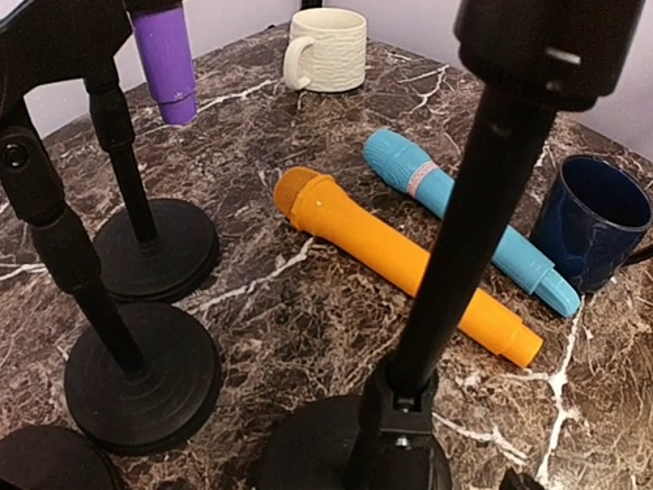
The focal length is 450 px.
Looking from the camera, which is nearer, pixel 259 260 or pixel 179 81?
pixel 179 81

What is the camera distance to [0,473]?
197 millimetres

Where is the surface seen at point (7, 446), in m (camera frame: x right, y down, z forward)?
(-0.202, 0.123, 0.211)

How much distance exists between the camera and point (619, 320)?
316 millimetres

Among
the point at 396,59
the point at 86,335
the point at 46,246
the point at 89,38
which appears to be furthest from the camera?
the point at 396,59

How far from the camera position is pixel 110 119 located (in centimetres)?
24.4

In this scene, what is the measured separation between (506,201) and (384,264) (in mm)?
253

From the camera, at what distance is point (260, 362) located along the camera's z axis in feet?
0.937

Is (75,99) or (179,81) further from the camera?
(75,99)

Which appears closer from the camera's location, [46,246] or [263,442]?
[46,246]

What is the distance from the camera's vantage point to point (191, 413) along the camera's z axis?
9.58 inches

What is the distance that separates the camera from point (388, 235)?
1.052 ft

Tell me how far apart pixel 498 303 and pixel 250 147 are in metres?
0.291

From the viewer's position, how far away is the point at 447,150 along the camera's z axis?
463mm

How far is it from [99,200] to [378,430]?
37.0 cm

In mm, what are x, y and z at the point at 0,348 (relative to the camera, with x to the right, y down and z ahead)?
(-252, 76, 275)

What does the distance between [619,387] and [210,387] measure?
29.1cm

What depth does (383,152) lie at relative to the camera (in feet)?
1.281

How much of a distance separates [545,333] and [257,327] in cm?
21.4

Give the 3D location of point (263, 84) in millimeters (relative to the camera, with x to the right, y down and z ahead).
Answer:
(-82, -207, 550)

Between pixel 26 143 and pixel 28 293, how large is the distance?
240 mm

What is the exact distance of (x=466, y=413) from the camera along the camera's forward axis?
0.264 metres

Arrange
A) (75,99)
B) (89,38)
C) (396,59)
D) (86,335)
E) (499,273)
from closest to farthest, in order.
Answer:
1. (89,38)
2. (86,335)
3. (499,273)
4. (75,99)
5. (396,59)
